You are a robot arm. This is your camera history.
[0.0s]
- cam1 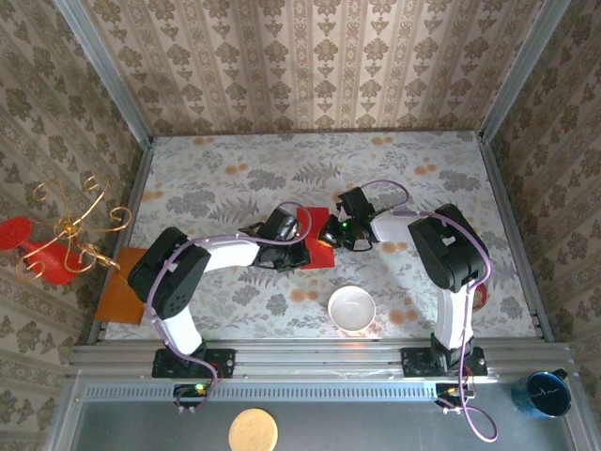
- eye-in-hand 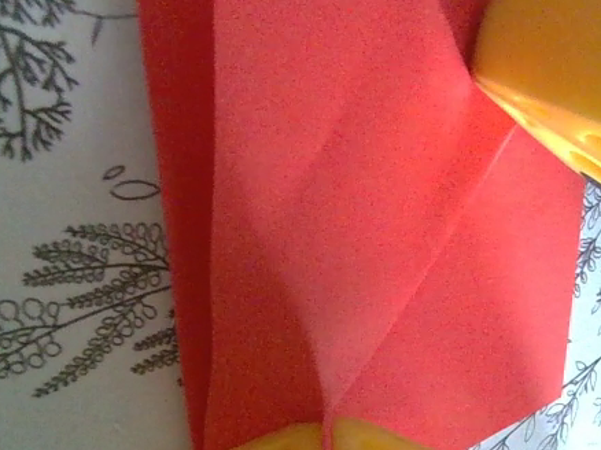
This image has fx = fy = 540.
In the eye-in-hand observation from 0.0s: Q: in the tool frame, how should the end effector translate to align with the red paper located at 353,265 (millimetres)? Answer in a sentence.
In the plane normal to the approach direction, the tool must move to align with the red paper located at 353,265 by 4 millimeters right and 30 millimeters up.
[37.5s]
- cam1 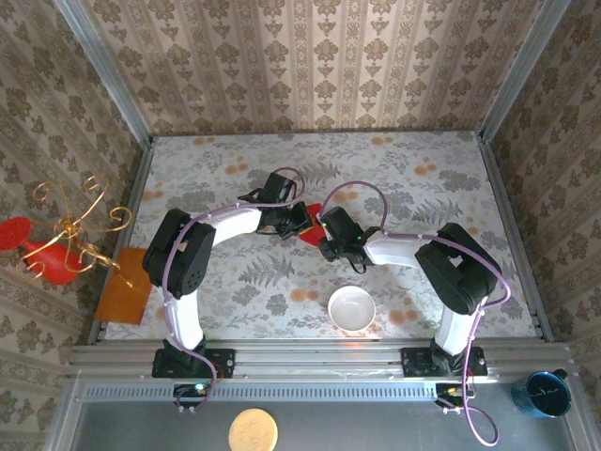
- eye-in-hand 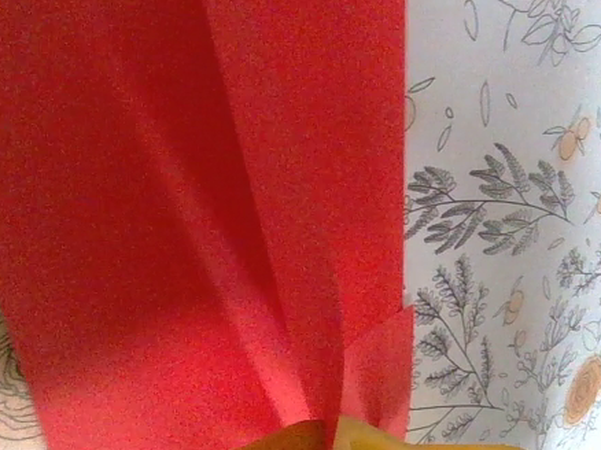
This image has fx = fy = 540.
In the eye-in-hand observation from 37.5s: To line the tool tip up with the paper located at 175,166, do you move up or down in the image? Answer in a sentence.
To aim directly at the paper located at 175,166, the end effector must shift, in its own camera frame, up.
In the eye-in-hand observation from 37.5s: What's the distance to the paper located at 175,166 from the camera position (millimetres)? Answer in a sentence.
The paper located at 175,166 lies at roughly 100 millimeters from the camera.
